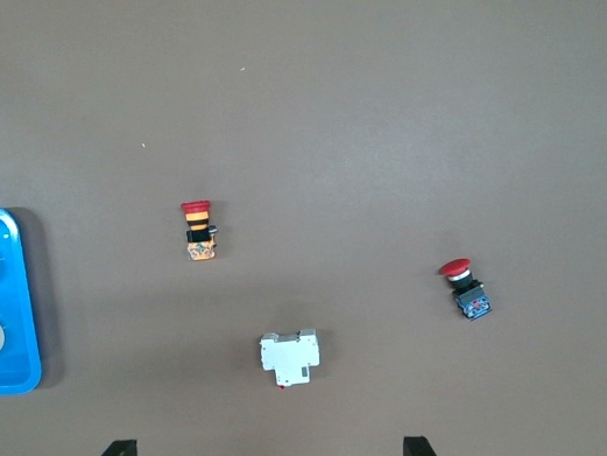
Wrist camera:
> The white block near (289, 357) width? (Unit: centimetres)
8.0 cm
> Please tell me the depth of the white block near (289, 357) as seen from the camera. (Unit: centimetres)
60.8 cm
